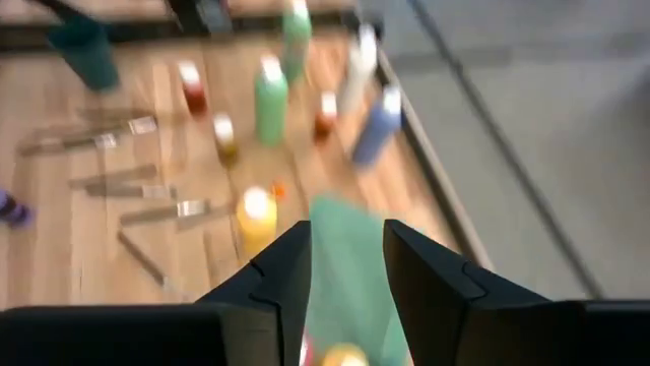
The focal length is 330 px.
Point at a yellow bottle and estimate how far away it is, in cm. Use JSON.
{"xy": [256, 214], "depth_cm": 36.9}
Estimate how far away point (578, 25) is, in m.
2.67
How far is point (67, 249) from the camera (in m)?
0.47
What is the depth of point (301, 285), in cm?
8.3
